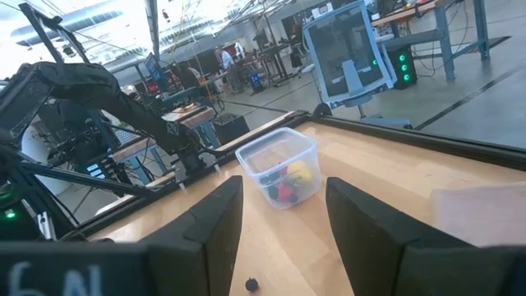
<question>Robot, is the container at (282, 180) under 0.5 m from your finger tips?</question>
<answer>yep</answer>
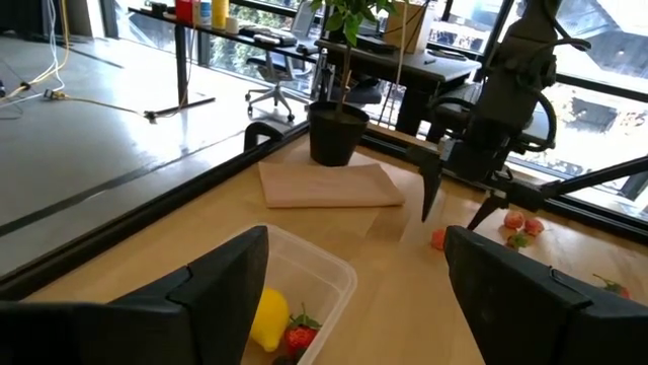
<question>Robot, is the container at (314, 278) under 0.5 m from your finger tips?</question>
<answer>yep</answer>
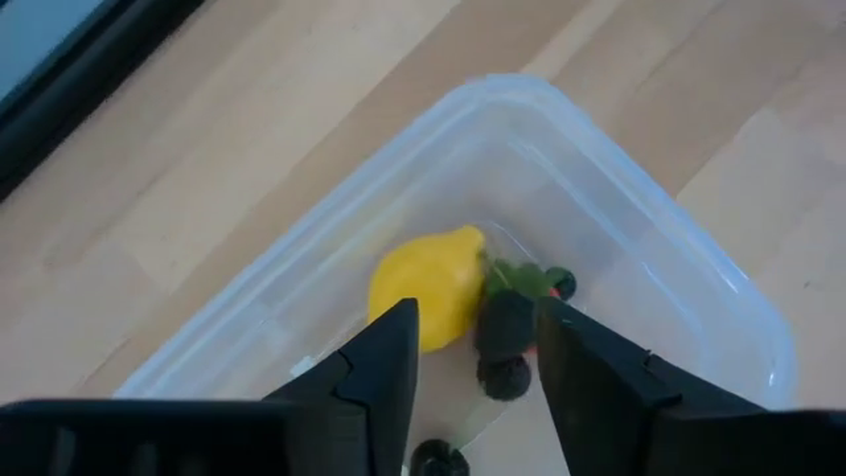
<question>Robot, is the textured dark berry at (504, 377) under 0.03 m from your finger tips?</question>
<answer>nope</answer>
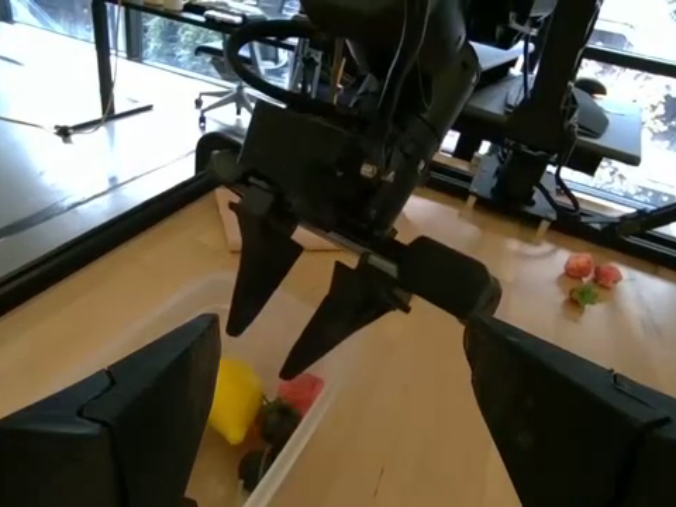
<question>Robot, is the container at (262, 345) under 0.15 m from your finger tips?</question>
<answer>nope</answer>
